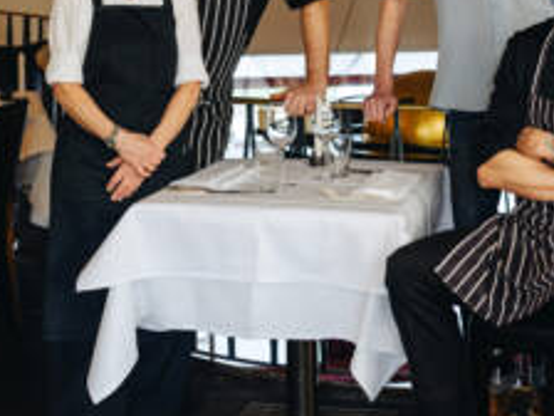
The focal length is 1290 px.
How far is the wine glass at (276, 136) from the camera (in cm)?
362.9
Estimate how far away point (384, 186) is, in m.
3.54
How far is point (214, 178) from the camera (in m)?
3.61
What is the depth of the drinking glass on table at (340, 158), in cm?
361.9
